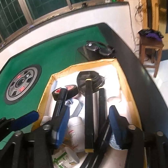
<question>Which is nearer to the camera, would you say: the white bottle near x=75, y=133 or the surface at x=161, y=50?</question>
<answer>The white bottle near x=75, y=133</answer>
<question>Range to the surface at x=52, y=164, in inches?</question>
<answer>1.8 inches</answer>
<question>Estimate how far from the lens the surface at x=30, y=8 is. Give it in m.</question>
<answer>0.994 metres</answer>
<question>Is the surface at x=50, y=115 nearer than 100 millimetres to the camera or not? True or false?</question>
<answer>False</answer>
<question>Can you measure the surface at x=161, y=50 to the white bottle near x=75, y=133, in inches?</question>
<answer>44.4 inches</answer>
